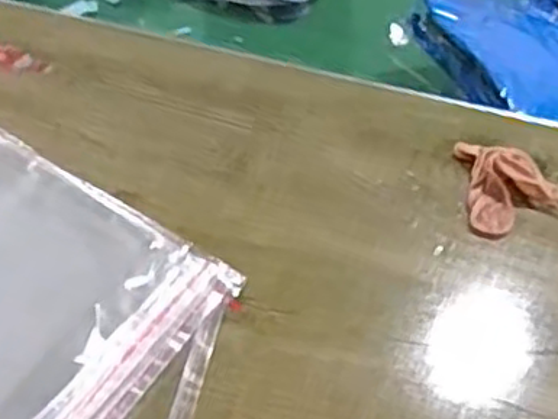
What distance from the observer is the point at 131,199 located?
1.976ft

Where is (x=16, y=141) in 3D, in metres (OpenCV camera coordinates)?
(-0.186, -0.048, 0.625)

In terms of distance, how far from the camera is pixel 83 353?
1.700 ft

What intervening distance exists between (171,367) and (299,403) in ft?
0.259

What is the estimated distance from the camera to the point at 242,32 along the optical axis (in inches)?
55.90

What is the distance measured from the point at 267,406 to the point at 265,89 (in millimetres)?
269

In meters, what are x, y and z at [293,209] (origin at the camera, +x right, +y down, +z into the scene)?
(0.010, 0.000, 0.600)

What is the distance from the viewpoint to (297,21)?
1428 millimetres

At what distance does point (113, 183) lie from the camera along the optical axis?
24.04 inches

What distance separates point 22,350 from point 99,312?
0.049 meters

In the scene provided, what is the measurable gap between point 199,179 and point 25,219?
122 millimetres

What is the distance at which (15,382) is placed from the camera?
19.83 inches

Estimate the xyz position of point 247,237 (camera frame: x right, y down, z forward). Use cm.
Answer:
(-2.1, 1.9, 58.5)

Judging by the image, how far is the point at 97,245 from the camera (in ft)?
1.854

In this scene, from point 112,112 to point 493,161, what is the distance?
281mm

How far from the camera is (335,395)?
1.687 ft

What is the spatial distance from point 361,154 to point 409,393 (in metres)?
0.190

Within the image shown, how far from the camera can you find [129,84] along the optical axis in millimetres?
675
